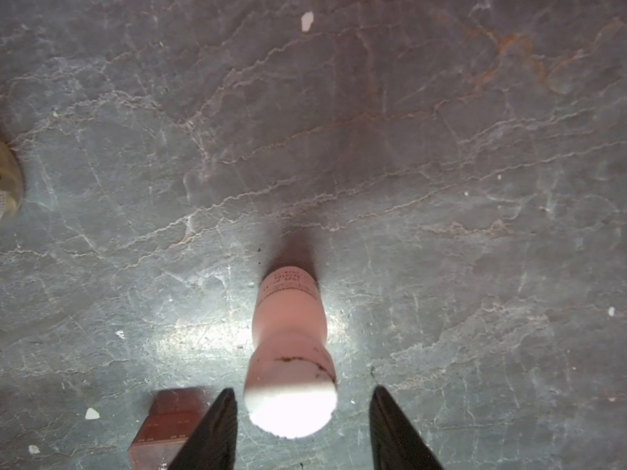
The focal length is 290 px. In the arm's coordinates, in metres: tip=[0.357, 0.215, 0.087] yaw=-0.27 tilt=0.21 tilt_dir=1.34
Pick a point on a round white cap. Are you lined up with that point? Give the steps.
Round white cap: pixel (289, 397)
Spot straight below the gripper: (297, 401)
Error right in the picture ≈ -0.002 m
Error up in the picture ≈ 0.001 m
Picture right, in the arm's axes = (cos(yaw), sin(yaw)) = (cos(-0.27), sin(-0.27)) = (0.964, -0.267)
Picture up, in the arm's axes = (-sin(yaw), cos(yaw)) = (0.267, 0.964)
Move = error right × picture right + error up × picture up = -0.002 × (0.964, -0.267) + 0.001 × (0.267, 0.964) = (-0.002, 0.001) m
Goal = tip + move = (0.357, 0.215) + (-0.002, 0.001) = (0.355, 0.216) m
Distance to move = √((-0.002)² + 0.001²) = 0.002 m
Lined up (within 0.02 m)? 0.002 < 0.02, so yes
